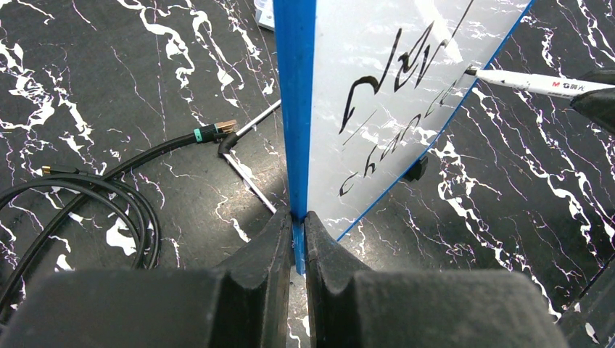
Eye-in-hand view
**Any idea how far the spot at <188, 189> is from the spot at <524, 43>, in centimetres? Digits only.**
50.6

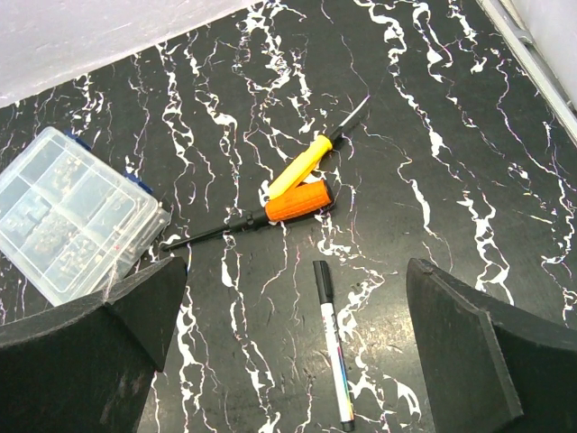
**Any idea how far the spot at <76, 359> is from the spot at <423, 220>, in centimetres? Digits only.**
31.5

